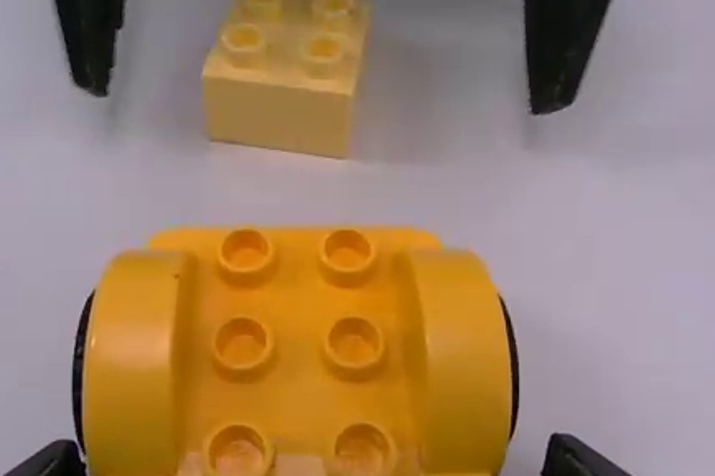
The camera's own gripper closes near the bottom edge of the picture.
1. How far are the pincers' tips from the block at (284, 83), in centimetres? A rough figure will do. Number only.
8
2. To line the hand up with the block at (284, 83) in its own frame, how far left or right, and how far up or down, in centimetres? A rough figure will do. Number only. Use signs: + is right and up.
[-1, 4]
